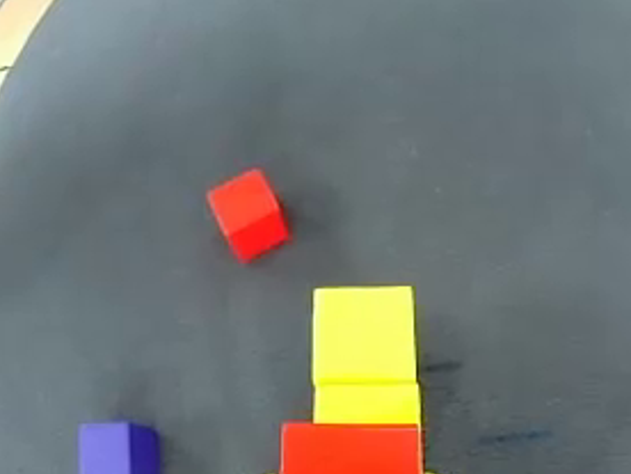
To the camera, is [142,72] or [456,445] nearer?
[456,445]

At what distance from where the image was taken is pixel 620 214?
24.2 centimetres

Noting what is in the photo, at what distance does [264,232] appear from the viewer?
0.814 ft

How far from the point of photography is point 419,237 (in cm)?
25.2

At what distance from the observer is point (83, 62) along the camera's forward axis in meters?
0.387

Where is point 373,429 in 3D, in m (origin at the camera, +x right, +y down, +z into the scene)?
(0.014, 0.046, 0.109)

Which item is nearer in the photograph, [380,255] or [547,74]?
[380,255]

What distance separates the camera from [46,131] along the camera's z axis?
1.142 feet

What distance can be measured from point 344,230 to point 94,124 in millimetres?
218

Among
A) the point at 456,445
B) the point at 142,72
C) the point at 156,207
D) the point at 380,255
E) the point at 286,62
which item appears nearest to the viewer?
the point at 456,445

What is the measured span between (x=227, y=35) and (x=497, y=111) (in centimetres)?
21.7

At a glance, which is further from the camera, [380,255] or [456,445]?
[380,255]

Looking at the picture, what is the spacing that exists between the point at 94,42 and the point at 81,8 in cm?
9.7

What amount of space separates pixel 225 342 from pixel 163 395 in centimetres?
4.3

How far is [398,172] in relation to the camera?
274 mm

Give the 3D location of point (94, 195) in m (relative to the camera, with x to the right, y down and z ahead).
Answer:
(-0.149, -0.031, 0.302)

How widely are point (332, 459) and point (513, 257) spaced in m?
0.172

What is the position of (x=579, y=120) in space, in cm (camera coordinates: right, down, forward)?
(17.0, -8.3, 27.8)

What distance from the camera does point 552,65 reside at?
1.004 ft

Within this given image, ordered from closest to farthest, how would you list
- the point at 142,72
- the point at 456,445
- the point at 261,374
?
1. the point at 456,445
2. the point at 261,374
3. the point at 142,72

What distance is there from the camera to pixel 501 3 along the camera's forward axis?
348mm

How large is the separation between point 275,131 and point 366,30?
117 millimetres

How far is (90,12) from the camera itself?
43.6cm
